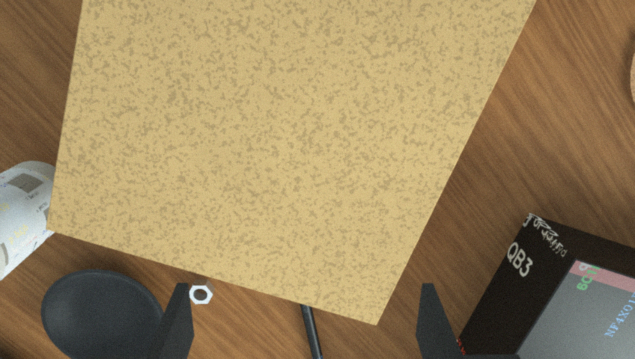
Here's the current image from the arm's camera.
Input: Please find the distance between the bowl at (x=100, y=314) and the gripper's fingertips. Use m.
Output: 0.263m
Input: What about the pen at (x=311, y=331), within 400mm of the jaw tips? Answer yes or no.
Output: Yes
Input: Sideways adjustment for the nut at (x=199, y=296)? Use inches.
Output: 3.2in left
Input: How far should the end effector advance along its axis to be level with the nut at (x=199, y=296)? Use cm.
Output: 16.0cm
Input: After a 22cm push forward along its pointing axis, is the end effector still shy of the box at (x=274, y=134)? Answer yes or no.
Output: No
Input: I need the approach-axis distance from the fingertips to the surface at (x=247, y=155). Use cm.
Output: 11.1cm
